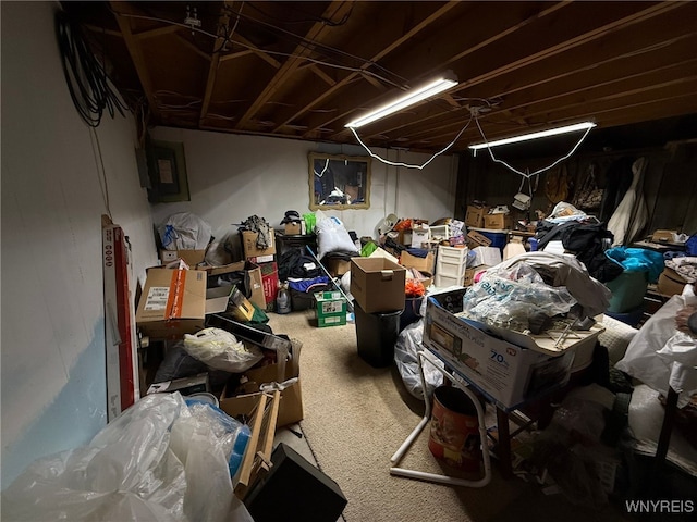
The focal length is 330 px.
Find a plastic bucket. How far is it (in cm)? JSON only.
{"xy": [455, 430], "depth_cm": 151.2}
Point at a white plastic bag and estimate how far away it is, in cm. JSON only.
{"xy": [663, 352], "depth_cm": 118.5}
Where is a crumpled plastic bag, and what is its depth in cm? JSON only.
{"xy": [514, 298], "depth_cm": 129.5}
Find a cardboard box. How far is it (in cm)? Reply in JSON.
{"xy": [490, 356], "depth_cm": 128.6}
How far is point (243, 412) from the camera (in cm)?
166.8
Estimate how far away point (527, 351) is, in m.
1.193
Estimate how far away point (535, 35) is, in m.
1.703
